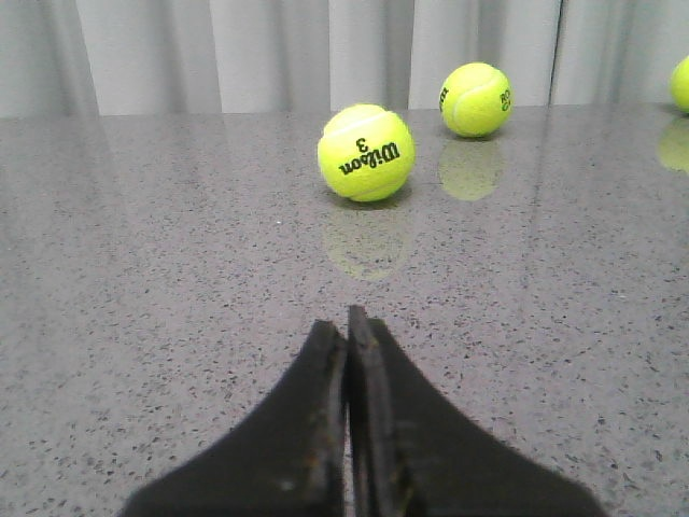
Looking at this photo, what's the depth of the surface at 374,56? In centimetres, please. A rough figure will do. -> 62
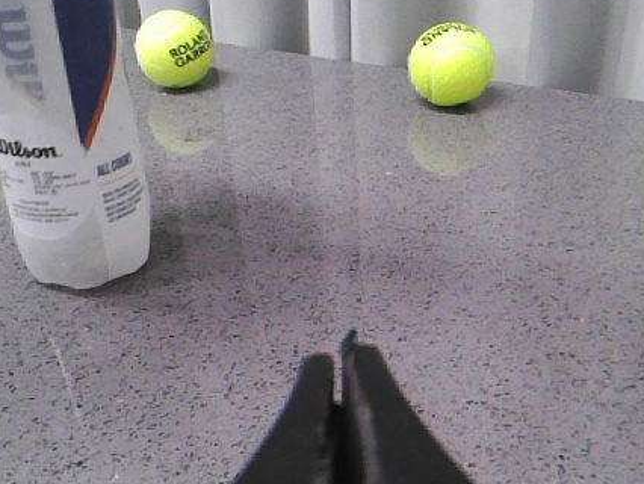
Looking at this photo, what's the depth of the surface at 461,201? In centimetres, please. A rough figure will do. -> 49
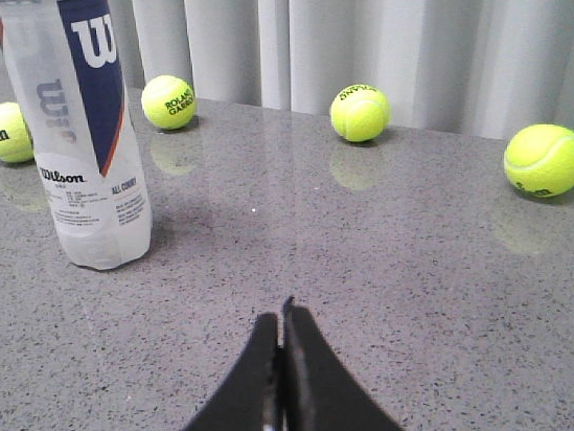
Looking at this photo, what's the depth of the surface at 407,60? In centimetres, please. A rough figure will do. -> 62
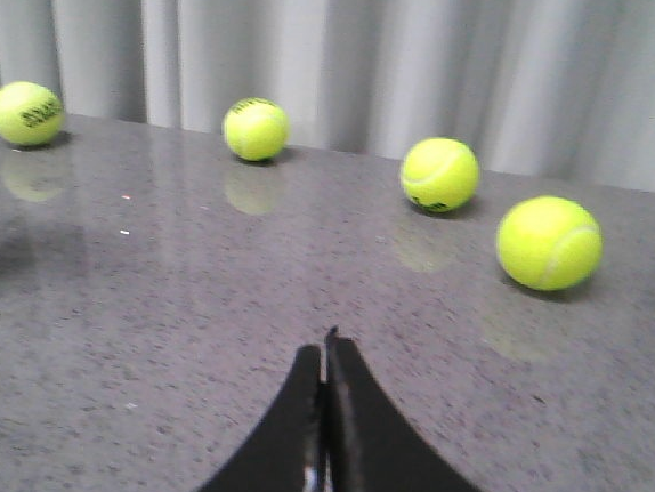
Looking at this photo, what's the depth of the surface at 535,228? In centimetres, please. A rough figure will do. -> 38
